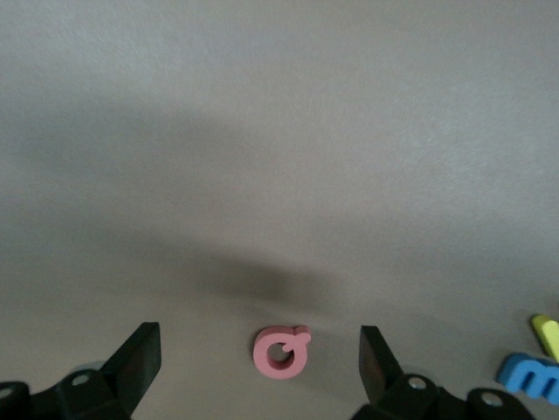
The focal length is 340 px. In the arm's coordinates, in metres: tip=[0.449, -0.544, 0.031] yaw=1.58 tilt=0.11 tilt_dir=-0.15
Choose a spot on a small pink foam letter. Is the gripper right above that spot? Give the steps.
Small pink foam letter: pixel (293, 339)
Spot straight below the gripper: (266, 303)
Error right in the picture ≈ 0.017 m
Error up in the picture ≈ -0.020 m
Picture right, in the arm's axes = (cos(yaw), sin(yaw)) = (cos(1.58), sin(1.58)) = (-0.009, 1.000)
Picture up, in the arm's axes = (-sin(yaw), cos(yaw)) = (-1.000, -0.009)
Move = error right × picture right + error up × picture up = 0.017 × (-0.009, 1.000) + (-0.020) × (-1.000, -0.009) = (0.020, 0.017) m
Target = tip + move = (0.449, -0.544) + (0.020, 0.017) = (0.469, -0.527) m
Distance to move = √(0.020² + 0.017²) = 0.026 m
Lined up (within 0.02 m)? 0.026 ≥ 0.02, so no
